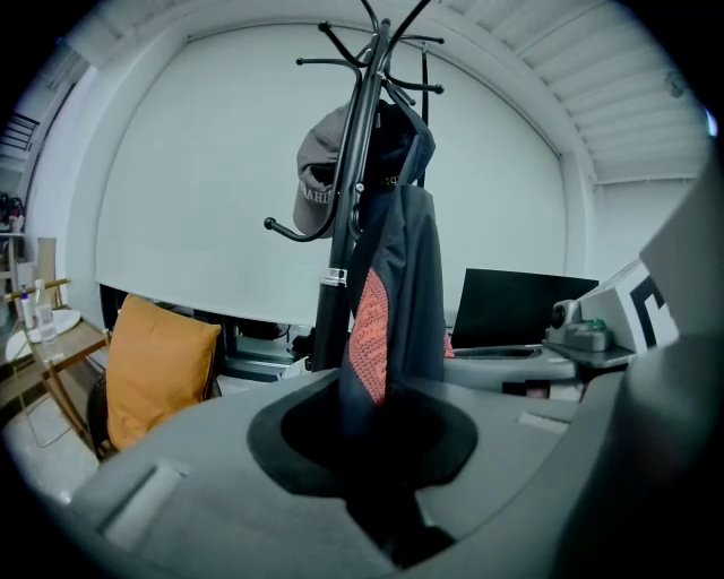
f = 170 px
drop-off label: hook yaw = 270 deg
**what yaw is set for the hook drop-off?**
270 deg

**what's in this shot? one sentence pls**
A fisheye view of a room with a black coat stand holding caps and a dark garment, plus an orange cushion on a chair to the left.

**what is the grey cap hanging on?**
The grey cap is hanging on the black coat stand.

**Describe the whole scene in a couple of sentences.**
A black coat stand with caps and a dark garment with a coral patterned panel stands in front of a large pale panel or screen. On the left there's an orange cushion on a chair and a table with bottles on it; on the right there's a black screen-like panel and some grey equipment. Grey gripper hardware fills the bottom of the frame.

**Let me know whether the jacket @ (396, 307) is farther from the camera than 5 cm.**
yes

